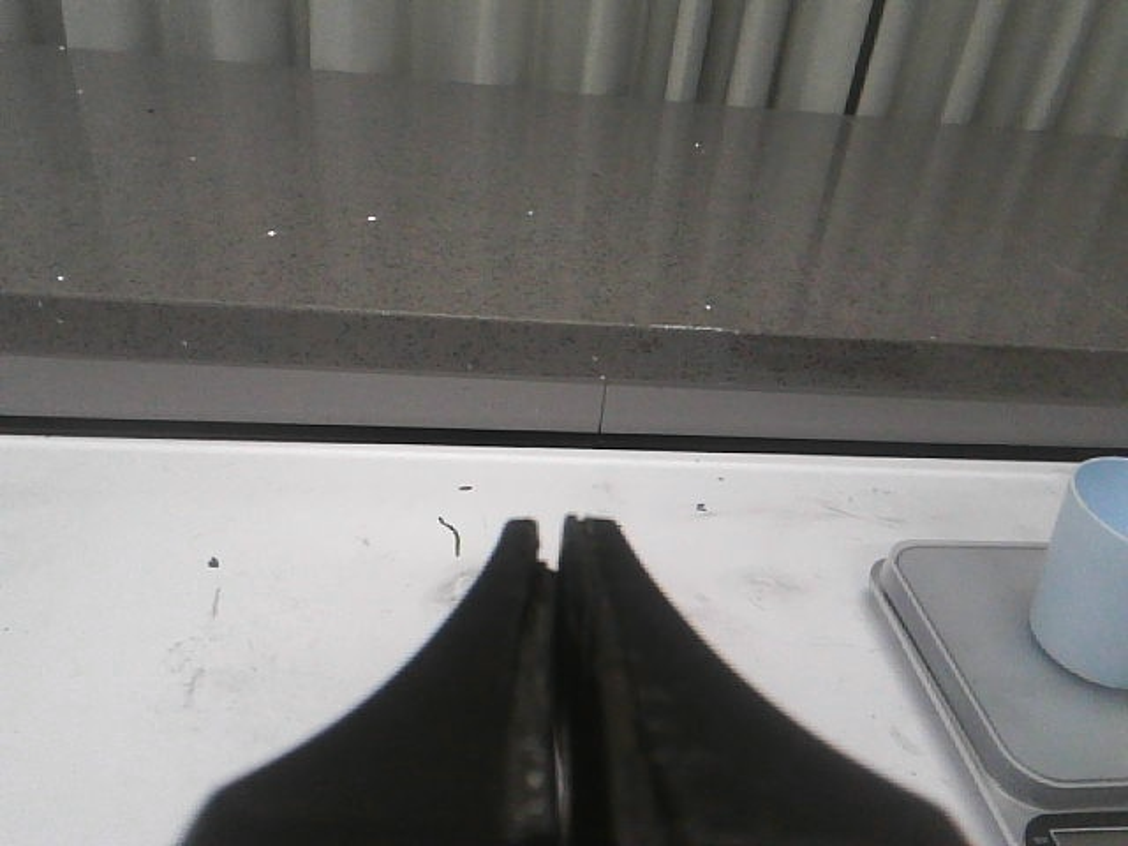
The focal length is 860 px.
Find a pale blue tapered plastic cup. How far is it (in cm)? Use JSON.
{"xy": [1091, 568], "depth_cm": 36.5}
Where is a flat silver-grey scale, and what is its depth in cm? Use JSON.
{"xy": [987, 677], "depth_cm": 38.8}
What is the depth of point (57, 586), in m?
0.43
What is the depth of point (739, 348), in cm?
54.1
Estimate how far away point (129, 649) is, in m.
0.40
